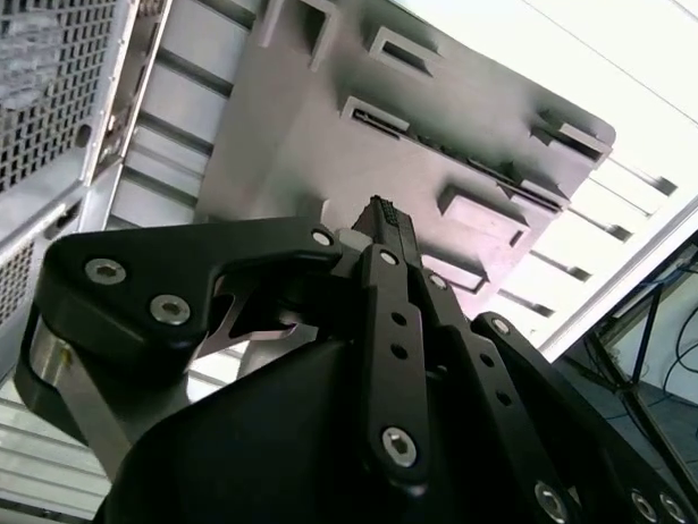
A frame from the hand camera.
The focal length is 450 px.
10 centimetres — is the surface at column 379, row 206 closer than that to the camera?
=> No
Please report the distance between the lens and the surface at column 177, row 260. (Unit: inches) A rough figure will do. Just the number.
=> 3
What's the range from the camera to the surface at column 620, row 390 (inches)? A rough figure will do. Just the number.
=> 45
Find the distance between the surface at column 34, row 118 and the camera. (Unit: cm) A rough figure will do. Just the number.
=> 15
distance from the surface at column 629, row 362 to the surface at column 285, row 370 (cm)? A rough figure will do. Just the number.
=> 155
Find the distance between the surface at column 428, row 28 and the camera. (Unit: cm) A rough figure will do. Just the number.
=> 23
